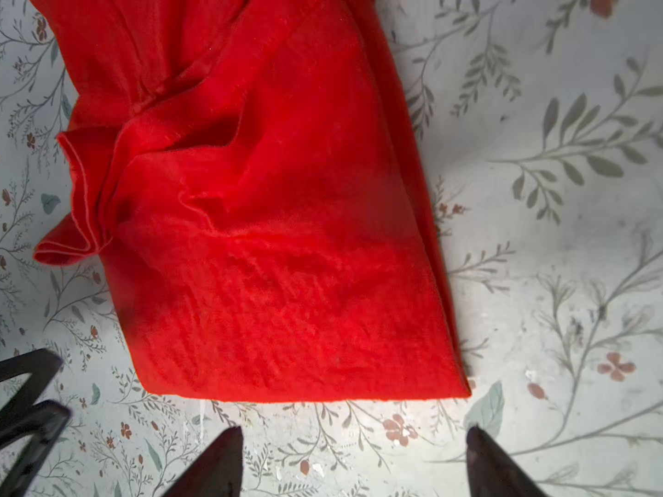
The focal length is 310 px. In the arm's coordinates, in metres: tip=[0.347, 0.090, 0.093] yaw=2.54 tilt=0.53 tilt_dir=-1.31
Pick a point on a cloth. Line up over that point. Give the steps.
Cloth: pixel (252, 213)
Going straight down, the gripper lands at: (402, 364)
Offset right in the picture ≈ -0.083 m
Offset up in the picture ≈ 0.069 m
Picture right, in the arm's axes = (cos(yaw), sin(yaw)) = (cos(2.54), sin(2.54)) = (-0.824, 0.566)
Picture up, in the arm's axes = (-sin(yaw), cos(yaw)) = (-0.566, -0.824)
Move = offset right * picture right + offset up * picture up = -0.083 * (-0.824, 0.566) + 0.069 * (-0.566, -0.824) = (0.029, -0.104) m
New position = tip + move = (0.347, 0.090) + (0.029, -0.104) = (0.376, -0.014) m
Length of the move = sqrt(0.029^2 + (-0.104)^2) = 0.108 m
Lined up already (within 0.02 m)? 0.108 >= 0.02, so no
